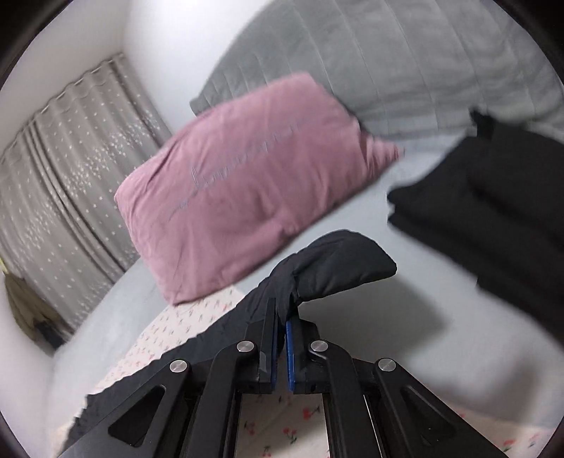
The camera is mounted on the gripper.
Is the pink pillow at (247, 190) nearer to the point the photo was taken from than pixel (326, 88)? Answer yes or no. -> yes
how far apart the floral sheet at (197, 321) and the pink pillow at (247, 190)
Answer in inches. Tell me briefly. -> approx 9.4 inches
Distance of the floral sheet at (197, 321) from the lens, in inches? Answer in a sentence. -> It's 13.0 inches away.
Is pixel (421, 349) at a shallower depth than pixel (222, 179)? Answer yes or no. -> yes
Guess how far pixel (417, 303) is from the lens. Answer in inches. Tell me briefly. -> About 6.7 inches.
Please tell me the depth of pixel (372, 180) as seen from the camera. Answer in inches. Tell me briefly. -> Roughly 15.4 inches.
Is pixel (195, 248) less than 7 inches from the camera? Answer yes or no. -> no
